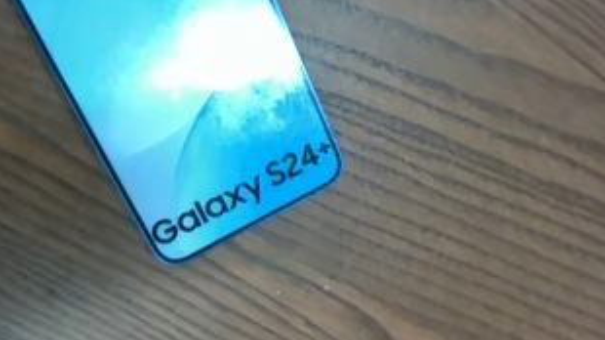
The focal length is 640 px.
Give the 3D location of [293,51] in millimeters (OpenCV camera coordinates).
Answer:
(-4, -40, 218)

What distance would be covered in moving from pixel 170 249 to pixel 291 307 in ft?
0.187

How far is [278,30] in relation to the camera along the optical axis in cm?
21.4

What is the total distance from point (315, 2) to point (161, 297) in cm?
12.0

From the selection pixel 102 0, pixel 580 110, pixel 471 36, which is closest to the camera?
pixel 102 0

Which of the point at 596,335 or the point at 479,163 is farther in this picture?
the point at 596,335

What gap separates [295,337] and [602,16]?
0.171m

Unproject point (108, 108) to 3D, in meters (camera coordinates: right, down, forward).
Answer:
(-0.064, -0.020, 0.202)

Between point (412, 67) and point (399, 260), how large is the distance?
2.96 inches

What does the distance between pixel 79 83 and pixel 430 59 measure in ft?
0.418

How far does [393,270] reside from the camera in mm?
258

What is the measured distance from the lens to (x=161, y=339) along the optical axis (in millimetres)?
233

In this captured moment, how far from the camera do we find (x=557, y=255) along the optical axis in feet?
0.921

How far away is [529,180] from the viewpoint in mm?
268

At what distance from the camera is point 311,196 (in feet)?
0.787

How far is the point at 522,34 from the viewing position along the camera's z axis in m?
0.253

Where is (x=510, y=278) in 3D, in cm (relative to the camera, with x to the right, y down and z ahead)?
(8.5, 4.5, 27.6)

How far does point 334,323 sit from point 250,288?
3.9cm

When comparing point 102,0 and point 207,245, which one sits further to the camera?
point 207,245

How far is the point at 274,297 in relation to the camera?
0.244 metres

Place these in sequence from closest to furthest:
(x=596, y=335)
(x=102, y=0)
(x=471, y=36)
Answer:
(x=102, y=0), (x=471, y=36), (x=596, y=335)

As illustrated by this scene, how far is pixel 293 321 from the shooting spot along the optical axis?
0.817ft

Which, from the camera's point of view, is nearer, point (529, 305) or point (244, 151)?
point (244, 151)
